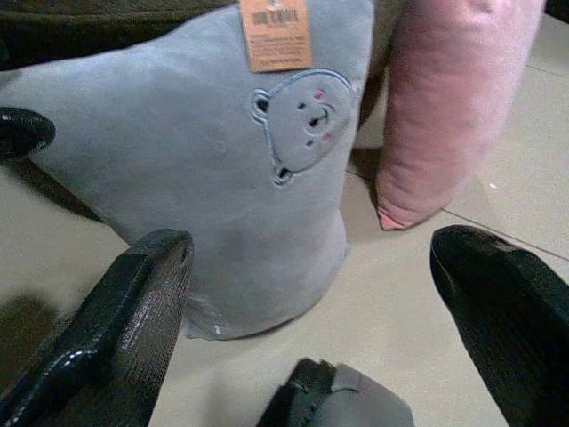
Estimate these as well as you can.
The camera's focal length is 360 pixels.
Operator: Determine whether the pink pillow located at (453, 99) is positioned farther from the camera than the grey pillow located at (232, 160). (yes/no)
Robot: Yes.
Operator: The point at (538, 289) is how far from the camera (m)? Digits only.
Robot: 0.064
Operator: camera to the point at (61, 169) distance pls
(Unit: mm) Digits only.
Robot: 231
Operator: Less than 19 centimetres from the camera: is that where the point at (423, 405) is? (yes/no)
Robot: No.
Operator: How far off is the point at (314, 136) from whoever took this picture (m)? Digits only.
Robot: 0.269
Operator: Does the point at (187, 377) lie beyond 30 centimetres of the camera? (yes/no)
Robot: Yes.
